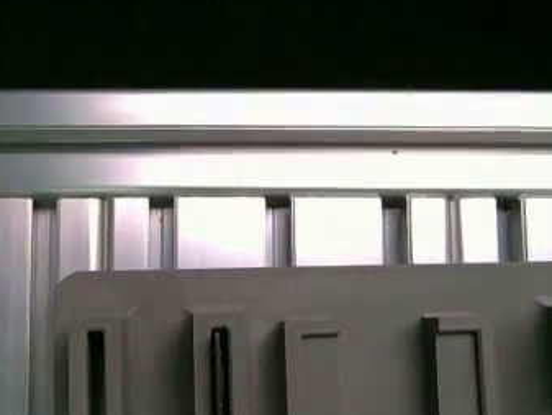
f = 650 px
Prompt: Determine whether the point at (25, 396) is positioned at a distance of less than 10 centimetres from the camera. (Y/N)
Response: N.

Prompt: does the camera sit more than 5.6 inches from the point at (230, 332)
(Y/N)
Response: Y.

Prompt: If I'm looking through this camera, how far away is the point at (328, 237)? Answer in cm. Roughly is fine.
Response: 22 centimetres.

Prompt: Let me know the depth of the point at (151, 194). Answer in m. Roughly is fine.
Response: 0.22 metres.

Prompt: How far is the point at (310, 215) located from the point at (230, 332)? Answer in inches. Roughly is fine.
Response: 2 inches.

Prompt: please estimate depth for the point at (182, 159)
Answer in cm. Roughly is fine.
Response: 22 centimetres.

